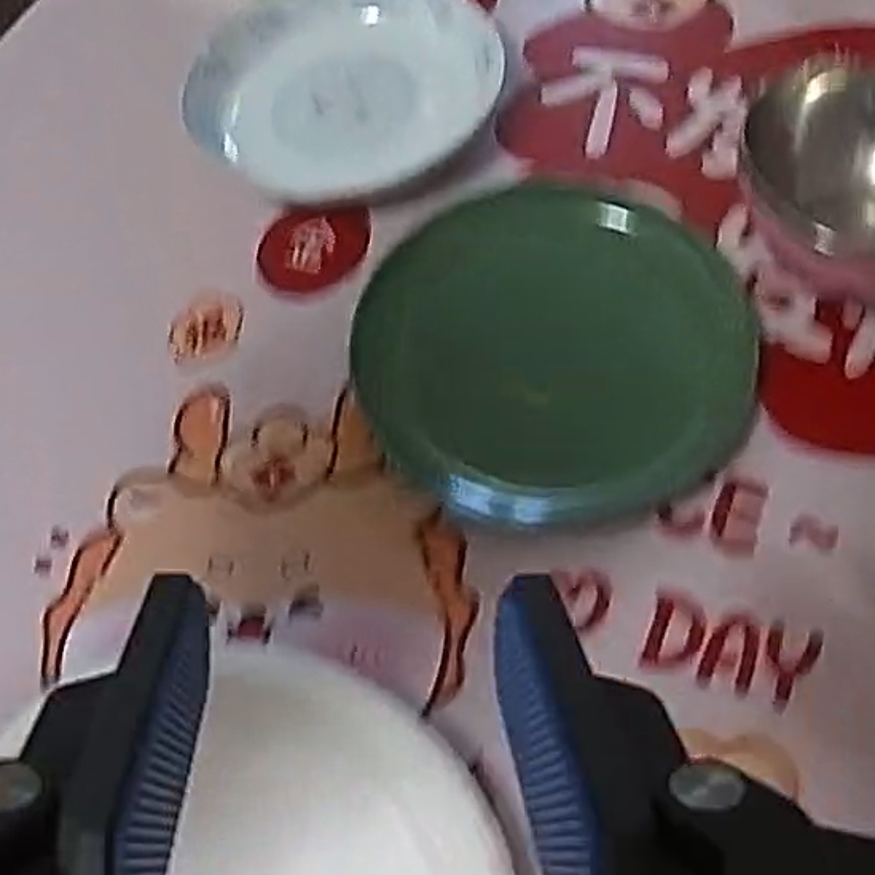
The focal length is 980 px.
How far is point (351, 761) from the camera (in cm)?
33.3
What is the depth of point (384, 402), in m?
0.417
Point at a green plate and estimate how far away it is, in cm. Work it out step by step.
Position in the image: (553, 353)
Endpoints: (369, 420), (742, 291)
Size in the image = sqrt((742 - 369)**2 + (420 - 291)**2) = 395 px
Actual size ~ 17.4 cm
Distance from the camera = focal length * actual size / size in the image = 980 * 17.4 / 395 = 43.2 cm
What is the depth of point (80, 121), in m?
0.572
